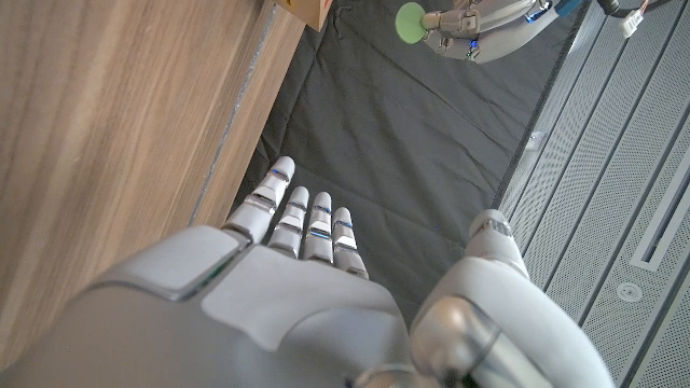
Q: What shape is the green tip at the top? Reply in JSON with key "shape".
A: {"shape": "round"}
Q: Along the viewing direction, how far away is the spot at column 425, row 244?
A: 0.852m
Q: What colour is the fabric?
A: The fabric is black.
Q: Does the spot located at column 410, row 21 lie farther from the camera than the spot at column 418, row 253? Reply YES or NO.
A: NO
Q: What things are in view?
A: In view are a grey robotic hand, a wood-grain panel, dark fabric, perforated grey panels, a robotic part with a green tip, and a white connector on a cable.
